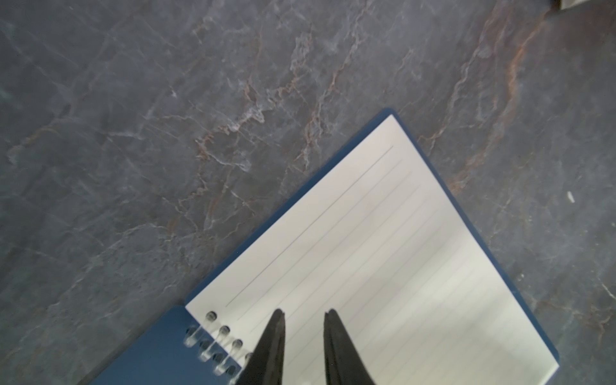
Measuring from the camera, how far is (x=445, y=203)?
0.13m

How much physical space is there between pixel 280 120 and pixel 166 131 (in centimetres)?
5.6

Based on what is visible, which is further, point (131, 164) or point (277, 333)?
point (131, 164)

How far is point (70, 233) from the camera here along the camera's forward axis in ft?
0.33

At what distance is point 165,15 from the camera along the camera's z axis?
103mm

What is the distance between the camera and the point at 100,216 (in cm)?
10.2

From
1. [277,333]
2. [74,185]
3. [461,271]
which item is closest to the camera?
[277,333]

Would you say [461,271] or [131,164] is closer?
[131,164]

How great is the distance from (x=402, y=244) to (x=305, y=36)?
0.12 meters

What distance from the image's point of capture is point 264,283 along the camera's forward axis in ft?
0.38

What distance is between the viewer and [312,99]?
4.59 inches

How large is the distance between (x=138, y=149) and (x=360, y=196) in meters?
0.12

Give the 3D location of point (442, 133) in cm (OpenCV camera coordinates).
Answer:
(8.3, -3.5, 13.1)

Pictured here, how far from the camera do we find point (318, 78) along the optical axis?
0.12 meters

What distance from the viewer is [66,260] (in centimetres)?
10.1

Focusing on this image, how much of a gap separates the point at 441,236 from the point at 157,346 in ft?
0.55

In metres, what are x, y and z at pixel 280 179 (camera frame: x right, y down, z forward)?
(-0.013, -0.007, 0.116)
